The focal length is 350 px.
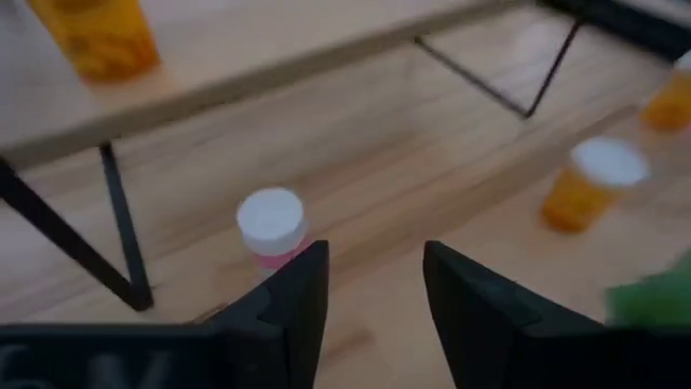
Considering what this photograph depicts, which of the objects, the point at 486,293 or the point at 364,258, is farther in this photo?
the point at 364,258

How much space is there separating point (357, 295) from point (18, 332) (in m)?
0.233

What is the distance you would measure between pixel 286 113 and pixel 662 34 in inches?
20.58

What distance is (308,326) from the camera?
75 millimetres

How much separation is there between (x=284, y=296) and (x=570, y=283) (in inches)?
10.71

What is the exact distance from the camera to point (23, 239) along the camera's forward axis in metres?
0.281

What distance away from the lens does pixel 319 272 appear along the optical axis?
0.275 feet

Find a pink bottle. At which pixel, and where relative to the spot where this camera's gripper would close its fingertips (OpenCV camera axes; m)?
(273, 229), offset (-0.052, -0.001, 0.090)

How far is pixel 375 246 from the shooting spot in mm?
283

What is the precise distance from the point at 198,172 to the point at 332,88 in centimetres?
18.4

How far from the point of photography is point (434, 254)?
94 millimetres

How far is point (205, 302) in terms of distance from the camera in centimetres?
25.2

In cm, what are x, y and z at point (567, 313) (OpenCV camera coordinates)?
(4.0, 2.1, 6.2)

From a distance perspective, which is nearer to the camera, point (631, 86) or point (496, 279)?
point (496, 279)

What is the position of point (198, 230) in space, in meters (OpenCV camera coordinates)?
(-0.124, 0.027, 0.289)

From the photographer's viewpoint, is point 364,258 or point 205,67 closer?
point 205,67

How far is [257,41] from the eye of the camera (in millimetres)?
191

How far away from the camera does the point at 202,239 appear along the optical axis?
11.18 inches
